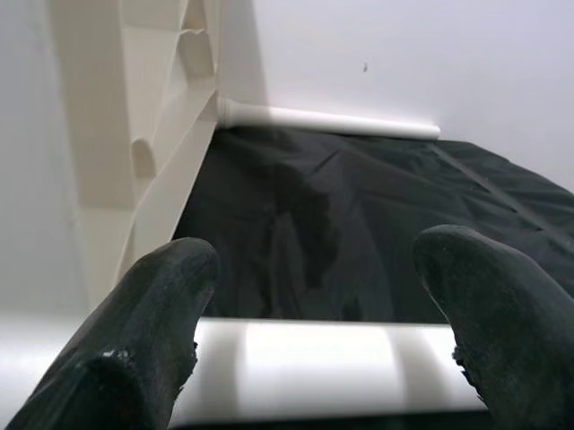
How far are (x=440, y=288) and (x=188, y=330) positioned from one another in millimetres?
60

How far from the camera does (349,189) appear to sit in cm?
37.2

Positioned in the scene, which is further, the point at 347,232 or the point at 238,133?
the point at 238,133

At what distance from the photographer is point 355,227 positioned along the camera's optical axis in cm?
29.6

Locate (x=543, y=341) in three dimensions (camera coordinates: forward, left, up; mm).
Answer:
(59, -42, -22)

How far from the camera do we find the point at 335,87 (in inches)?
21.92

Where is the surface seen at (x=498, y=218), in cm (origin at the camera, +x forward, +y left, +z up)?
(36.1, -21.2, -0.9)

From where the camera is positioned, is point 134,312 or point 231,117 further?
point 231,117

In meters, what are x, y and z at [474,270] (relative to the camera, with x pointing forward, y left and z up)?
(0.076, -0.039, -0.013)

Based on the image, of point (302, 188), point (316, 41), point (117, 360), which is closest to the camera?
point (117, 360)

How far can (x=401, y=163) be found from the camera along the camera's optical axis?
506 mm

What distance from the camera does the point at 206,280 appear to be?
0.292 ft

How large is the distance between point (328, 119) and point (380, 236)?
0.33 metres

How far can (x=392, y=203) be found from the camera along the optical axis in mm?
353

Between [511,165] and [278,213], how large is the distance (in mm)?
448

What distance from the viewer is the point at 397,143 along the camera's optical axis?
1.940ft

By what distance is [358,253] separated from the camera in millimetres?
259

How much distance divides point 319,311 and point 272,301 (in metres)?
0.03

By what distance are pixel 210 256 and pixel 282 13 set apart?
0.51 meters

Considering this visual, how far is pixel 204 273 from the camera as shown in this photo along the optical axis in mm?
88

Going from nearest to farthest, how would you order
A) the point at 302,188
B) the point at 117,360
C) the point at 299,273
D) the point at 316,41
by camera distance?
1. the point at 117,360
2. the point at 299,273
3. the point at 302,188
4. the point at 316,41

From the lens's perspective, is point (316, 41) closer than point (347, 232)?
No

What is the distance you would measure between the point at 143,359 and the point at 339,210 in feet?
0.90
